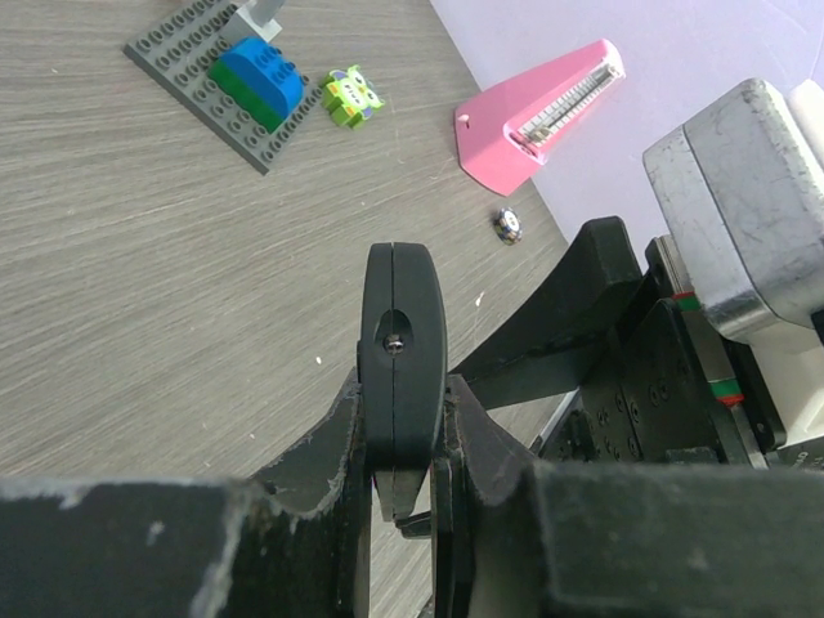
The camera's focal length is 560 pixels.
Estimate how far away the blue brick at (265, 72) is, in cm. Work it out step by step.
Actual span ~ 3.5 cm
Edges: (251, 89), (281, 56)
Apparent span = sqrt((281 - 251)**2 + (89 - 56)**2) = 45 px
Distance from the camera = focal length * actual span / apparent span = 560 * 3.5 / 45 = 43.6 cm
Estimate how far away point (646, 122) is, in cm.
74.7
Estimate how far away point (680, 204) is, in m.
0.100
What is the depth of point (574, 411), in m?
0.635
